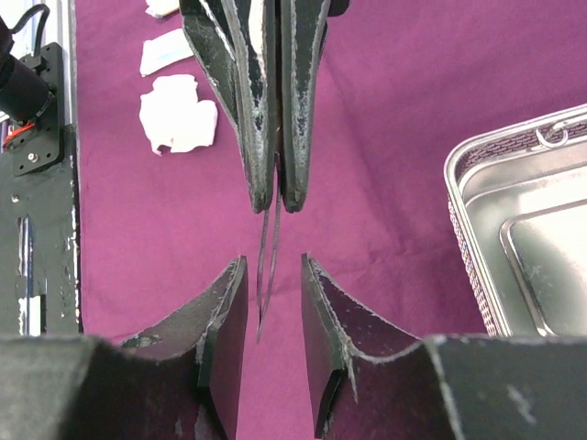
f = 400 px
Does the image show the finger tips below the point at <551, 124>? Yep.
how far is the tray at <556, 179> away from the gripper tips Approx. 263 mm.
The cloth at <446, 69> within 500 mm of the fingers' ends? Yep.
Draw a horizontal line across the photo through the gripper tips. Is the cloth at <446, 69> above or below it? Above.
